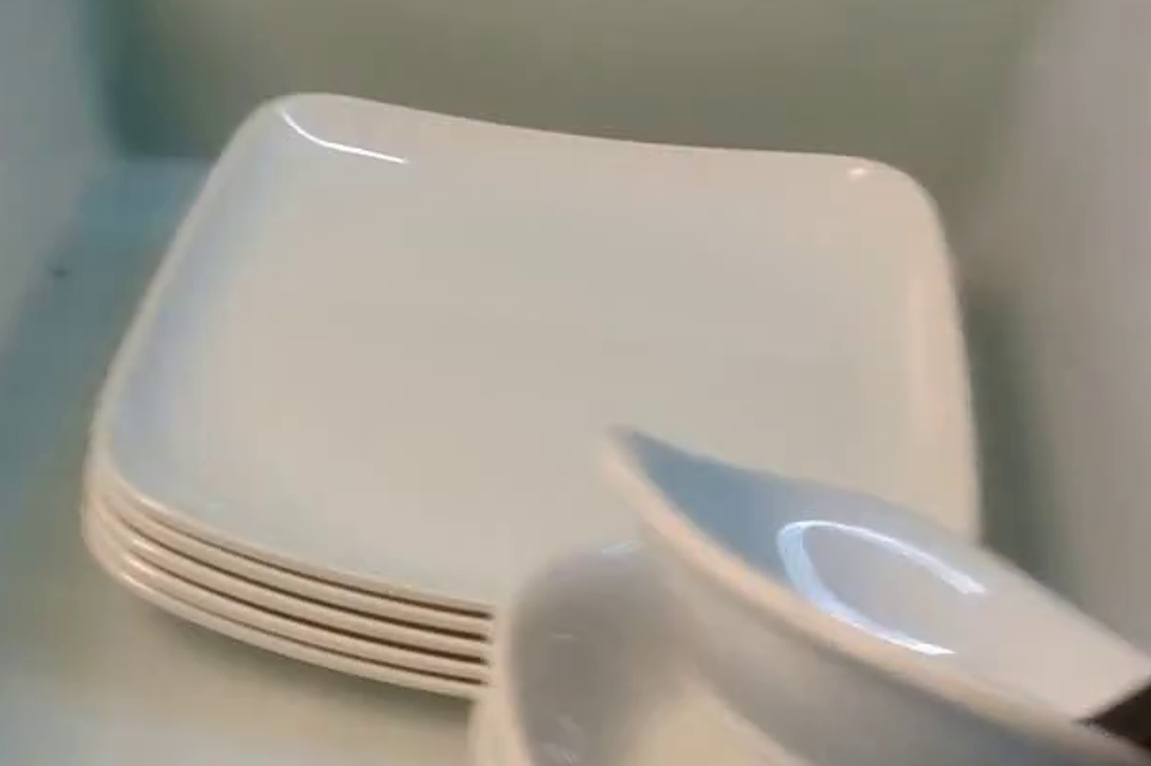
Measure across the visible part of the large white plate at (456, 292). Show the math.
Physical span: about 23.6 cm
Opposite edges: (136, 321), (971, 419)
Apparent span = sqrt((971 - 136)^2 + (419 - 321)^2) = 841 px
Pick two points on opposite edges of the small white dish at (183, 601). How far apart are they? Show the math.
Physical span: about 10.4 cm
Opposite edges: (90, 552), (455, 697)
Apparent span = sqrt((455 - 90)^2 + (697 - 552)^2) = 393 px
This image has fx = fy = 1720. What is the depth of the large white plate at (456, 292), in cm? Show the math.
Distance from the camera = focal length * physical span / apparent span = 1720 * 23.6 / 841 = 48.3 cm
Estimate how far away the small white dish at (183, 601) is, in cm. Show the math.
Distance from the camera = focal length * physical span / apparent span = 1720 * 10.4 / 393 = 45.5 cm
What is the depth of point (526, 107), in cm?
64.6
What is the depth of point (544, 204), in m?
0.565
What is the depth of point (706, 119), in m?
0.640
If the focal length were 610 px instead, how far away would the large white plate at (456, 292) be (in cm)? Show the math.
Distance from the camera = focal length * physical span / apparent span = 610 * 23.6 / 841 = 17.1 cm
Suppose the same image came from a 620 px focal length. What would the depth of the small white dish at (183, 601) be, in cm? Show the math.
Distance from the camera = focal length * physical span / apparent span = 620 * 10.4 / 393 = 16.4 cm
